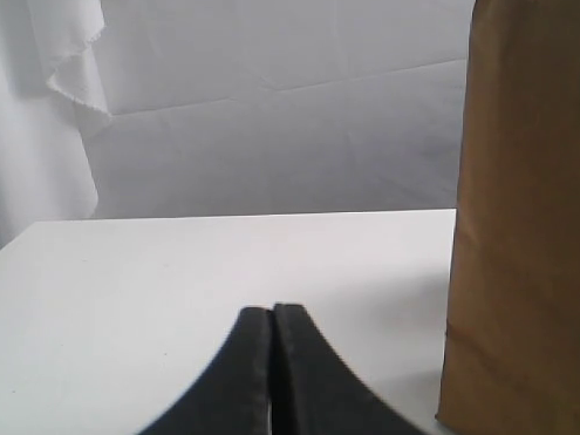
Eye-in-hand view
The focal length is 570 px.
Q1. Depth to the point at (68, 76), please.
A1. 77.9 cm

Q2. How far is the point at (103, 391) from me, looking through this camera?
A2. 42.4 cm

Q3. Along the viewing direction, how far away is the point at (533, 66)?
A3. 25.2 cm

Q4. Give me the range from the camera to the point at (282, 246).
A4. 60.9 cm

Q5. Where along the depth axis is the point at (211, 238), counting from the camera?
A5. 64.0 cm

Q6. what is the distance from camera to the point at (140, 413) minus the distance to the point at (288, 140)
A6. -44.6 cm

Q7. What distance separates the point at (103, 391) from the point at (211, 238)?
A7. 24.5 cm

